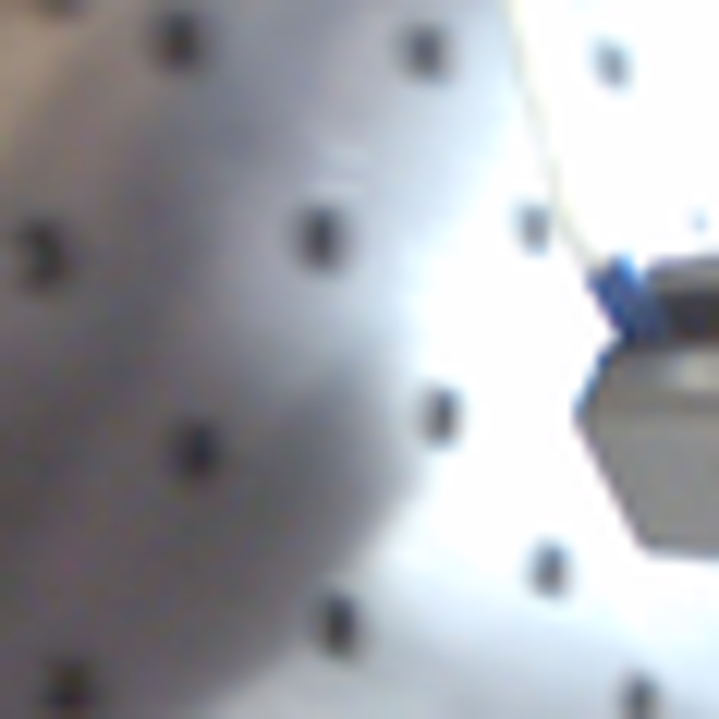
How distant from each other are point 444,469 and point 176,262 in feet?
0.137

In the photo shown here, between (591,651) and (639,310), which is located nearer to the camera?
(639,310)

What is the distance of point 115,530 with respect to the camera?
0.134 m

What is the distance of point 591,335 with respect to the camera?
0.176 meters

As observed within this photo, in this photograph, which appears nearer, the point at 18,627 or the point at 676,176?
the point at 18,627

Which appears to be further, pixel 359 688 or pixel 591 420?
pixel 359 688

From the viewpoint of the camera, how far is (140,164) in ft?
0.447

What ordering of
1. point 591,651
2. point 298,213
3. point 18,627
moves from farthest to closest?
point 591,651, point 298,213, point 18,627

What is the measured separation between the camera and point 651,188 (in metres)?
0.184

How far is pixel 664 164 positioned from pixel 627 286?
0.060 m

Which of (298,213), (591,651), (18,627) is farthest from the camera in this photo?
(591,651)

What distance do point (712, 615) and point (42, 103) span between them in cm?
11.8

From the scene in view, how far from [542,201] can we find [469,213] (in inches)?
0.54

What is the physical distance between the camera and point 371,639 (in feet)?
0.505

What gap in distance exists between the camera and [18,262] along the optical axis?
131mm

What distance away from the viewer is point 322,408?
0.150m

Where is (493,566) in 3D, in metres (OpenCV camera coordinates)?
(0.017, 0.020, 0.165)

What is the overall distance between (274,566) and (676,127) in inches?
3.28

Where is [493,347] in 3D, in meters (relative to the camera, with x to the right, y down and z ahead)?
(0.017, -0.001, 0.166)

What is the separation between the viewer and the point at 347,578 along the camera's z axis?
15.2cm

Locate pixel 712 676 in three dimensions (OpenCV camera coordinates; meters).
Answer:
(0.055, 0.037, 0.192)

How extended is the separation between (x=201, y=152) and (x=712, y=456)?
0.061m

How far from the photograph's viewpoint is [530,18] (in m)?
0.127
